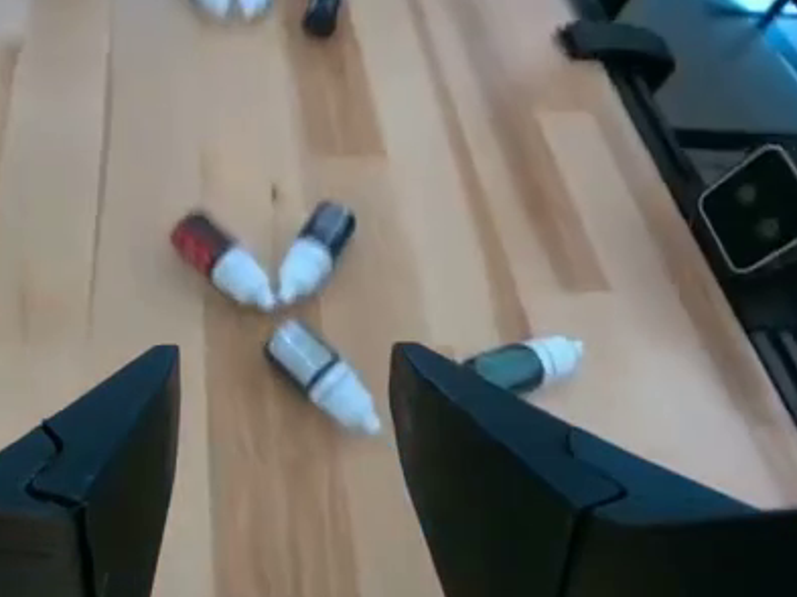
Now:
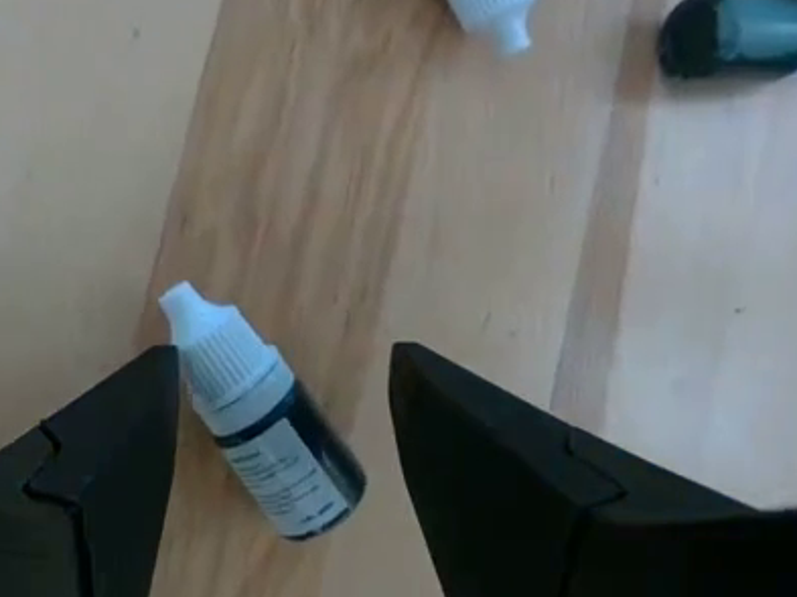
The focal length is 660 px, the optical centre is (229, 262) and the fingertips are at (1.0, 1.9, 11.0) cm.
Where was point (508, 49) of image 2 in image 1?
[371, 432]
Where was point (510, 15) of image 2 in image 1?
[363, 415]
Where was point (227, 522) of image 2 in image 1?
out of view
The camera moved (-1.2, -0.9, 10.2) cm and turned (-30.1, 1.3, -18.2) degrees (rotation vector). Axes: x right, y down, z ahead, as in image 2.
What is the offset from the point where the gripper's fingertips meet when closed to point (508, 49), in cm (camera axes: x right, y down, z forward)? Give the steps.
Match in image 1: (371, 432)
Lens distortion: small
Corrected for the turn = (371, 432) rotated by (30.1, -1.3, 18.2) degrees = (350, 117)
Shift in x = 350 − 508 = -158 px
Pixels from centre = 350 − 229 = 121 px
Depth = (focal length × move right − pixels from centre × move ahead) / shift = (660 × (-1.2) − 121 × 10.2) / (-158) = (-792 − 1234.2) / (-158) = -2026.2 / (-158) = 12.8 cm
Right of the camera = (x − centre x) × depth / focal length = (508 − 229) × 12.8 / 660 = 5.4 cm
Down from the camera = (y − centre y) × depth / focal length = (49 − 262) × 12.8 / 660 = -4.1 cm
From the fingertips = (right, down, depth) − fingertips = (5.4, -4.1, 12.8) − (1.0, 1.9, 11.0) = (4.4, -6.0, 1.8) cm
Between the fingers? no
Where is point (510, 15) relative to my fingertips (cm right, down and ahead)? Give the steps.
Match in image 1: (363, 415)
Lens distortion: small
Corrected for the turn = (363, 415) rotated by (30.1, -1.3, 18.2) degrees = (349, 99)
Shift in x = 349 − 510 = -161 px
Pixels from centre = 349 − 229 = 120 px
Depth = (focal length × move right − pixels from centre × move ahead) / shift = (660 × (-1.2) − 120 × 10.2) / (-161) = (-792 − 1224) / (-161) = -2016 / (-161) = 12.5 cm
Right of the camera = (x − centre x) × depth / focal length = (510 − 229) × 12.5 / 660 = 5.3 cm
Down from the camera = (y − centre y) × depth / focal length = (15 − 262) × 12.5 / 660 = -4.7 cm
From the fingertips = (right, down, depth) − fingertips = (5.3, -4.7, 12.5) − (1.0, 1.9, 11.0) = (4.3, -6.6, 1.5) cm
Between the fingers? no
